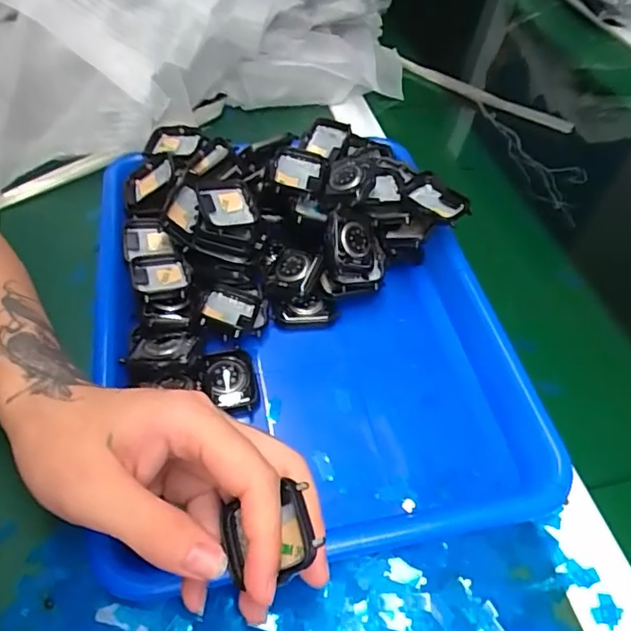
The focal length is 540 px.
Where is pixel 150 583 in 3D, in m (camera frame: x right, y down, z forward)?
(-0.075, 0.121, 0.244)

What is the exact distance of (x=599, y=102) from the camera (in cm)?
80.9

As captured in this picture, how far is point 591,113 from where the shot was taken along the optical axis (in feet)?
2.743

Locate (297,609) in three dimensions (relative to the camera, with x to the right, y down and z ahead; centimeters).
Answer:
(-0.9, 14.2, 26.0)

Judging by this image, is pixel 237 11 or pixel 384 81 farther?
pixel 384 81

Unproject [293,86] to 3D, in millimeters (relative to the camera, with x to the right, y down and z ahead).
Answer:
(-21, -224, 527)

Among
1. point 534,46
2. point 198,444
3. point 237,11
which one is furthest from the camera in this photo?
point 534,46

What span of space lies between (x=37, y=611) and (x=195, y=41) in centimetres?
39.6

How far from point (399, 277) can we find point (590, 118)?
0.640 metres

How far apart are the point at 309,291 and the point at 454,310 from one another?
0.326 ft

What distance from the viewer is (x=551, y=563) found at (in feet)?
0.938

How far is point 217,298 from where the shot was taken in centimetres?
36.8

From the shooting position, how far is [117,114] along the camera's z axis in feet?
1.430

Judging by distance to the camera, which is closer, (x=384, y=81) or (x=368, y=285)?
(x=368, y=285)

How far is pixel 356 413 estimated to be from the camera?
34.2 centimetres

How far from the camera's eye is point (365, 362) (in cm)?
36.2

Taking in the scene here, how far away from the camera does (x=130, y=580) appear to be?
24.6 centimetres

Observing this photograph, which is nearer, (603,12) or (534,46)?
(603,12)

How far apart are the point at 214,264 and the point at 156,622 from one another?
21.9 centimetres

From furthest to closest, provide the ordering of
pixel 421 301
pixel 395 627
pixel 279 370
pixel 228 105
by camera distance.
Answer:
pixel 228 105
pixel 421 301
pixel 279 370
pixel 395 627

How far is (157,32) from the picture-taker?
41.4 centimetres

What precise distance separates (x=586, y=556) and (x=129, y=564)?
0.235m

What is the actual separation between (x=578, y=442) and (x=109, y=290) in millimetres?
372
